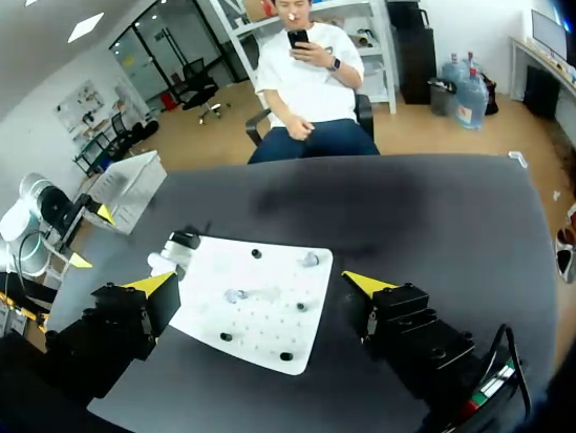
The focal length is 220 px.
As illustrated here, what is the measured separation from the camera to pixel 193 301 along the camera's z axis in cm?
28.7

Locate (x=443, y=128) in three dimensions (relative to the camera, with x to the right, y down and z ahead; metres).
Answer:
(1.240, -0.644, 1.329)

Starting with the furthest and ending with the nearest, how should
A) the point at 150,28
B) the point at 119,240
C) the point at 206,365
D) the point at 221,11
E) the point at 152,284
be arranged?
the point at 150,28 > the point at 221,11 > the point at 119,240 > the point at 206,365 > the point at 152,284

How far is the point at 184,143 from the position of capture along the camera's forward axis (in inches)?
99.22

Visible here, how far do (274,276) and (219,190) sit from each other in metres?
0.234

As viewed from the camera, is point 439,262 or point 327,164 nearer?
point 439,262

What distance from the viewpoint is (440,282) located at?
0.684ft

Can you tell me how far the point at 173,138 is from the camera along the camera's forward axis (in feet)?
9.208

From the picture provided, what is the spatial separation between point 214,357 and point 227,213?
243 mm

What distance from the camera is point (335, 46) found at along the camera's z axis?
79.1 cm

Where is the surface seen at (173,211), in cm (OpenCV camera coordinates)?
(-24.9, -0.7, 44.1)

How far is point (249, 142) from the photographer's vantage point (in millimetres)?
2003

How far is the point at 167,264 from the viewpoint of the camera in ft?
1.000

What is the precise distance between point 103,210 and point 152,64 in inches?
185.30

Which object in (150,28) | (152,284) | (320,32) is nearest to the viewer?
(152,284)

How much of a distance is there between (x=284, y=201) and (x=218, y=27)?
3.847m

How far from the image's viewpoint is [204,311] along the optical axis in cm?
27.2

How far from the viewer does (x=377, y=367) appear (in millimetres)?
180

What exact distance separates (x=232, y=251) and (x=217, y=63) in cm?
405.7

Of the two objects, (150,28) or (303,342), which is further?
(150,28)

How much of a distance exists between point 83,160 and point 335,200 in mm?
4516

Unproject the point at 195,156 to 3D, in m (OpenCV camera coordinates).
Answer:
(-0.996, -0.649, 2.202)

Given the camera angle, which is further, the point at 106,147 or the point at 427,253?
the point at 106,147
